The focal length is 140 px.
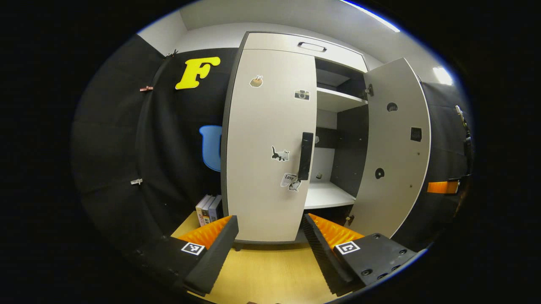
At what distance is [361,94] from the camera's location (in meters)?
0.424

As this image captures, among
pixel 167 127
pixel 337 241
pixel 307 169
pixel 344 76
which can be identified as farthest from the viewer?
pixel 167 127

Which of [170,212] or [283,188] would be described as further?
[170,212]

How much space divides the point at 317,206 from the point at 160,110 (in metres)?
1.072

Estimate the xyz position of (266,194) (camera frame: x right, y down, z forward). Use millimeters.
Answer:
(-5, 142, 402)

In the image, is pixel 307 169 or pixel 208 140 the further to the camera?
pixel 208 140

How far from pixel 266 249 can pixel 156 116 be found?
43.55 inches

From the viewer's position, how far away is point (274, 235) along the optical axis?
1.419 ft

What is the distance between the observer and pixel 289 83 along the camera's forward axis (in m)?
0.361

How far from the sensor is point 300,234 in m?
0.484

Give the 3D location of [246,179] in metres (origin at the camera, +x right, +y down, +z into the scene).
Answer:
(-0.066, 0.088, 0.393)

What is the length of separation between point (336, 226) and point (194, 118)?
873 mm

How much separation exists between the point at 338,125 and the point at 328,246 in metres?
0.731

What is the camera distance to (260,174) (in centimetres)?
39.2

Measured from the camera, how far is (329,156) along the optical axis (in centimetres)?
71.7

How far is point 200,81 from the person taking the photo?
681 mm

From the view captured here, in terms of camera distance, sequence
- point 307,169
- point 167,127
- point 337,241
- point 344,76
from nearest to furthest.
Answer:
1. point 337,241
2. point 307,169
3. point 344,76
4. point 167,127

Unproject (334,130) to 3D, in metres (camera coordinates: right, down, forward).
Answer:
(0.378, -0.153, 0.701)

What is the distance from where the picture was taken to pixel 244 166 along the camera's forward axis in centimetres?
38.7

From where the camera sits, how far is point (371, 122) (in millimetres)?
392

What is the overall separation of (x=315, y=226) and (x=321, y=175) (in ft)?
2.211

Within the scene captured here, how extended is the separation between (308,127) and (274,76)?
0.692 ft

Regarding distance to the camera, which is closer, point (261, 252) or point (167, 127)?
point (261, 252)
